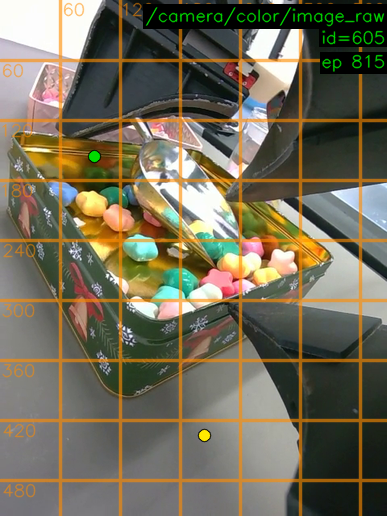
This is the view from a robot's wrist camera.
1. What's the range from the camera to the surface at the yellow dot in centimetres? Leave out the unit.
14.5
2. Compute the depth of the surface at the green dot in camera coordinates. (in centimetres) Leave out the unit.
23.2
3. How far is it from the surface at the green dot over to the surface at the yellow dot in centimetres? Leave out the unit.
19.5
